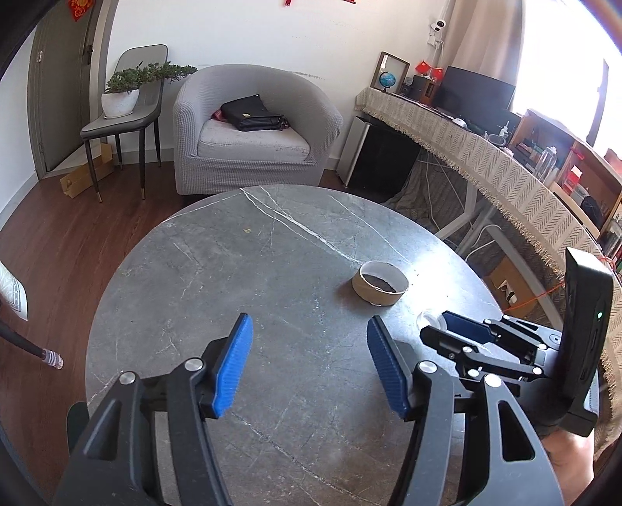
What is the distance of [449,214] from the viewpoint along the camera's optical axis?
1.29 meters

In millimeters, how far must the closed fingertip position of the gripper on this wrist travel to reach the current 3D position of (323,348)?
66

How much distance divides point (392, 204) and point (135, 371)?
161.8 centimetres

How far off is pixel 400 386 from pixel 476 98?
161.1 cm

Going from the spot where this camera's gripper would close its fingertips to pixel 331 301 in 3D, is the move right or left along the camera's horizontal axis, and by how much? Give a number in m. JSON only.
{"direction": "right", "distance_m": 0.021}

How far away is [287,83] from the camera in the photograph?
41.05 inches

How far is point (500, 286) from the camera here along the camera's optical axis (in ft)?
2.87

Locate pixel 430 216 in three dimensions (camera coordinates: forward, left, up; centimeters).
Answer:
(141.8, -80.7, 27.1)

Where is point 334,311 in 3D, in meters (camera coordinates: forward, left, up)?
(0.211, -0.024, -0.049)

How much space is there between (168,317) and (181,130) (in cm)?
83.7

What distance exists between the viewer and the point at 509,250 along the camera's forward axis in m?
0.79

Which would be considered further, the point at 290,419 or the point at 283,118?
the point at 283,118

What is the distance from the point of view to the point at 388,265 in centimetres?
24.4

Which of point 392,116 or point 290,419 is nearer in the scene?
point 290,419

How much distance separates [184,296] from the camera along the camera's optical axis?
0.597 feet

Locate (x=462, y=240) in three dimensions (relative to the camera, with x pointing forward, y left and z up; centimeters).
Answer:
(109.5, -82.7, 9.3)

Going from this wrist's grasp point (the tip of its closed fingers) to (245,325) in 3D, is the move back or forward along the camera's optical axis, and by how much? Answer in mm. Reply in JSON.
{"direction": "back", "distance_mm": 26}

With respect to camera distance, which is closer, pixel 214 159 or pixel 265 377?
pixel 265 377

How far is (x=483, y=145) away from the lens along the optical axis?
643mm

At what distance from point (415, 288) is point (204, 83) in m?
1.16

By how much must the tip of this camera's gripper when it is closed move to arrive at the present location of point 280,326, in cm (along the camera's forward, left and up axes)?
(5.7, 2.3, -2.1)

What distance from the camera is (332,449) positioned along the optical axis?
0.410ft

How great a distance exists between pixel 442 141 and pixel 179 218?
3.426 ft

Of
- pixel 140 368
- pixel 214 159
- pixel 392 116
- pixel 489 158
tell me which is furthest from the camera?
pixel 392 116

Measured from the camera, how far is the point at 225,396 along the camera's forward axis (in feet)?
0.23

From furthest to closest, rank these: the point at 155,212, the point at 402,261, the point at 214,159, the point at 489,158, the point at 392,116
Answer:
the point at 392,116 > the point at 155,212 > the point at 214,159 > the point at 489,158 > the point at 402,261

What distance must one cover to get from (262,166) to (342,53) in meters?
1.01
